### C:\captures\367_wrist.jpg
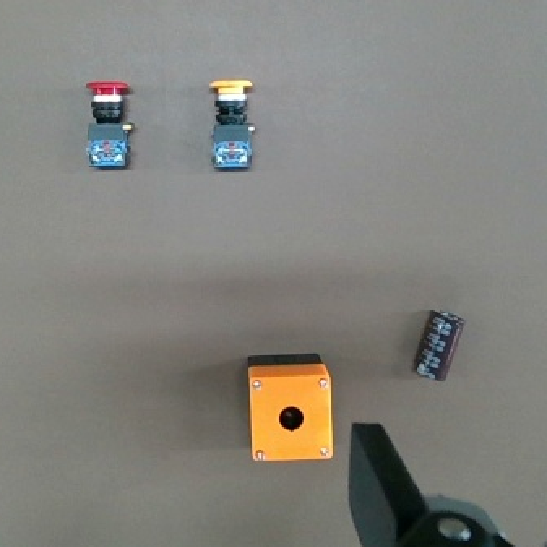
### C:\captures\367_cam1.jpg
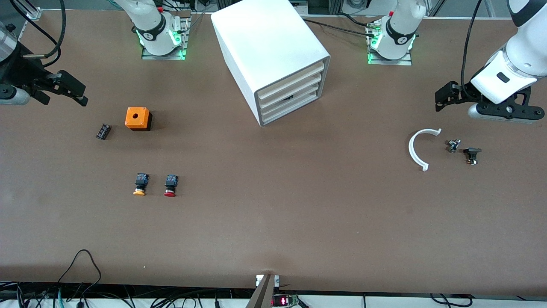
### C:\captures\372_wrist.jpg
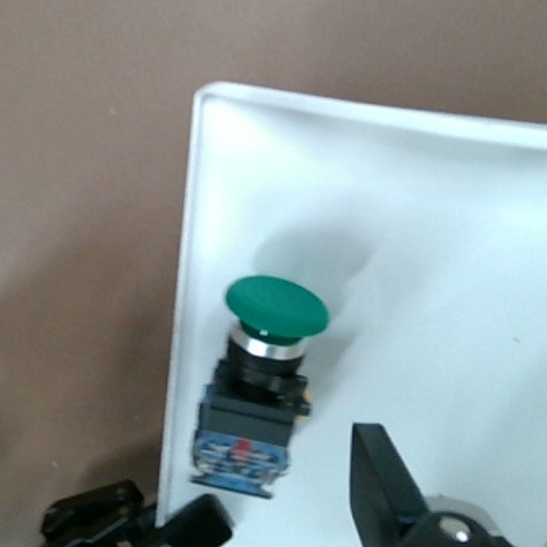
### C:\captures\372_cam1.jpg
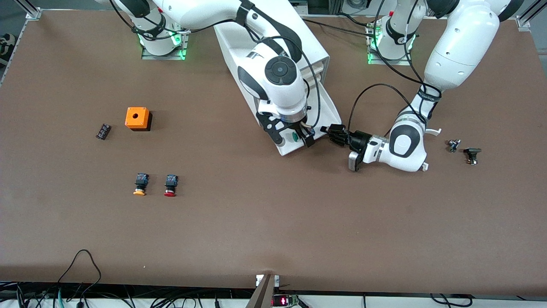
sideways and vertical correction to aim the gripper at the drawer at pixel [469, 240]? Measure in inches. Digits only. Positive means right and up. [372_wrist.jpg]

(4.3, 1.5)

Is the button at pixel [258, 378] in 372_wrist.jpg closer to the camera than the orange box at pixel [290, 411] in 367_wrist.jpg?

Yes

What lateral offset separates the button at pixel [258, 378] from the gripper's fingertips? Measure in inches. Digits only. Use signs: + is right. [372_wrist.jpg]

1.1

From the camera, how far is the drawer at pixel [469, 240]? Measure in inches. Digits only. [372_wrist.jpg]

9.4

